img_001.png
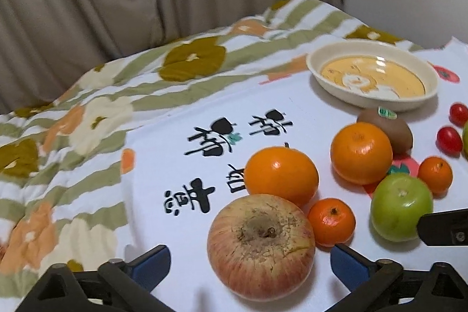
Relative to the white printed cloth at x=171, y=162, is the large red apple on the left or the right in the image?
right
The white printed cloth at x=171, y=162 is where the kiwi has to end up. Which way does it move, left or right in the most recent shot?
left
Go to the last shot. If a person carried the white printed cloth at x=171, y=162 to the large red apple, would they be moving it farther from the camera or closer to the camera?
closer
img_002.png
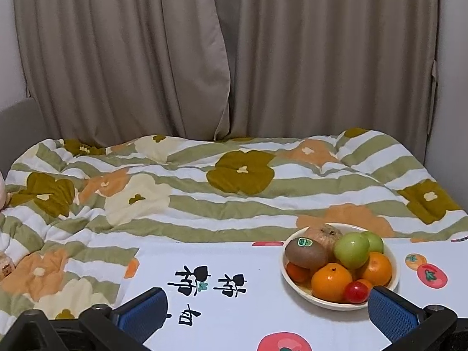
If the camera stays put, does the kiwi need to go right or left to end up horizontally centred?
left
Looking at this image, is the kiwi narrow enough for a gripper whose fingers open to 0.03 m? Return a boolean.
false
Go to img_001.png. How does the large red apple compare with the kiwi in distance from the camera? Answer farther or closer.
closer
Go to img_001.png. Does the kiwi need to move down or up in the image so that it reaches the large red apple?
down
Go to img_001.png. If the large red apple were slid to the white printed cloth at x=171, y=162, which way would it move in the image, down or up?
up
